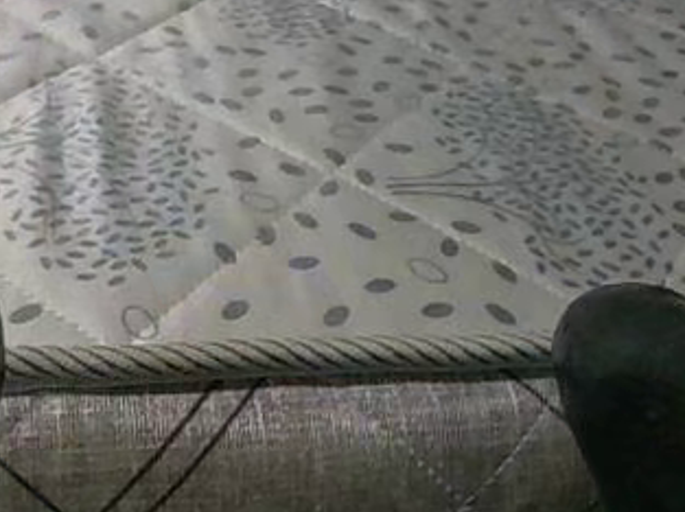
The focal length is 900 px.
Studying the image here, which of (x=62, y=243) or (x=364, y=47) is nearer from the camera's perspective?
(x=62, y=243)

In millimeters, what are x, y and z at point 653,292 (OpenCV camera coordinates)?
(33, 4, 101)

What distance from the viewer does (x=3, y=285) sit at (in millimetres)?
225

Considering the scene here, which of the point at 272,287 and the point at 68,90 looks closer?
the point at 272,287

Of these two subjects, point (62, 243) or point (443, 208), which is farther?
point (443, 208)

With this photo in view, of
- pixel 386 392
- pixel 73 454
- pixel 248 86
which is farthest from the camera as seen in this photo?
pixel 248 86

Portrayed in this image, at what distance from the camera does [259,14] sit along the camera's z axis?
356 millimetres

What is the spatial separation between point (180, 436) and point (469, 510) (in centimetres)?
8.1

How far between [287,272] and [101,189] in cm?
6.2

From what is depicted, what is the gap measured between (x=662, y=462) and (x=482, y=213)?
20.4 centimetres

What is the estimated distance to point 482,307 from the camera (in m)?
0.255

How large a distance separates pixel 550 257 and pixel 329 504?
0.337 ft

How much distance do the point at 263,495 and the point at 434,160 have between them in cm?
13.1

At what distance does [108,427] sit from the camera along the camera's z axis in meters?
0.209

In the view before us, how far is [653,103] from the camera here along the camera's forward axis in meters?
0.357

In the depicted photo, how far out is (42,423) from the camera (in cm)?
20.5

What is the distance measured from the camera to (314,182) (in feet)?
0.922

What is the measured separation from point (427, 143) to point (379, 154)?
0.020m

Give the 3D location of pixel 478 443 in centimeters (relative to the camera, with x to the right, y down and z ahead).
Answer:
(3.5, 4.9, 23.8)

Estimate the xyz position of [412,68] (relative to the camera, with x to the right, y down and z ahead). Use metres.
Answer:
(0.025, -0.070, 0.343)

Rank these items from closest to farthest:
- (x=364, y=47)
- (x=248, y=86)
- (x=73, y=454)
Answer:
1. (x=73, y=454)
2. (x=248, y=86)
3. (x=364, y=47)

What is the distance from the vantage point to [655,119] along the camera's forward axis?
0.349 m

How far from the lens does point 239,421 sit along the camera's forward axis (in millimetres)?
220
